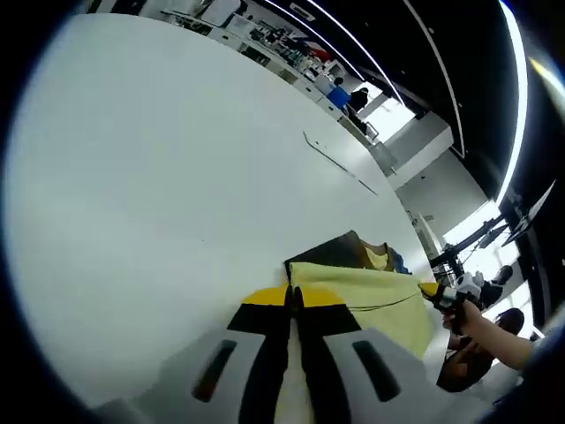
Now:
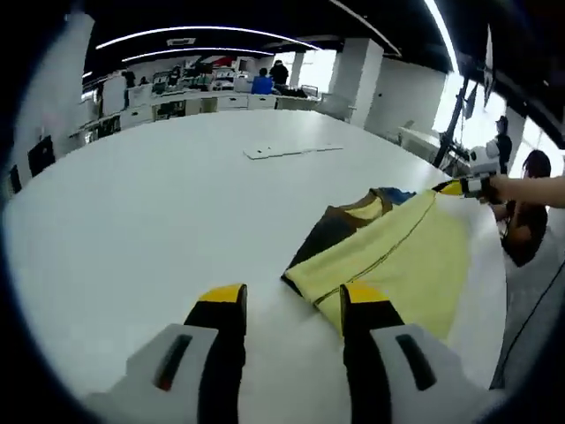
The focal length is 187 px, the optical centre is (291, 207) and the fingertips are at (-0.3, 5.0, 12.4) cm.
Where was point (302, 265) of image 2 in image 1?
[306, 265]
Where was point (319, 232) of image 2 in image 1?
[333, 247]
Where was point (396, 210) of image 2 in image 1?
[393, 275]
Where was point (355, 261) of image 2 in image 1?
[343, 292]
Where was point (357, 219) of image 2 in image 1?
[368, 259]
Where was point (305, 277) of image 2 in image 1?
[302, 277]
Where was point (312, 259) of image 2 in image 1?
[316, 266]
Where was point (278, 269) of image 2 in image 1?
[284, 252]
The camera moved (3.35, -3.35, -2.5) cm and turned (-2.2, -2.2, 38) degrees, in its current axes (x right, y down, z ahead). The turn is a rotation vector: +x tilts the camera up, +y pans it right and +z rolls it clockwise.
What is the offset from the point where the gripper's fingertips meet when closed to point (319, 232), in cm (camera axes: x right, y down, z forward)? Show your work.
In image 1: (333, 247)
Lens distortion: small
With the camera's turn undone = (333, 247) rotated by (2.2, 2.2, -38) degrees = (354, 204)
Disparity in x = 354 - 319 = 35 px
Pixels from centre = 354 - 291 = 63 px
Depth = (focal length * move right - pixels from centre * move ahead) / disparity = (187 * 3.35 - 63 * (-2.5)) / 35 = (626.45 - (-157.5)) / 35 = 783.95 / 35 = 22.4 cm
Right of the camera = (x - centre x) * depth / focal length = (319 - 291) * 22.4 / 187 = 3.4 cm
Down from the camera = (y - centre y) * depth / focal length = (232 - 207) * 22.4 / 187 = 3.0 cm
From the fingertips = (right, down, depth) - fingertips = (3.4, 3.0, 22.4) - (-0.3, 5.0, 12.4) = (3.7, -2.0, 10.0) cm
Would the fingertips close on that exact spot? no
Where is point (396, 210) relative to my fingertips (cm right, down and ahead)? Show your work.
In image 1: (393, 275)
Lens distortion: too large to triangulate
Depth: about 27.6 cm
Right of the camera: about 17.6 cm
Down from the camera: about 0.6 cm
From the fingertips = (right, down, depth) - fingertips = (17.6, 0.6, 27.6) - (-0.3, 5.0, 12.4) = (17.9, -4.4, 15.2) cm
Would the fingertips close on that exact spot? no
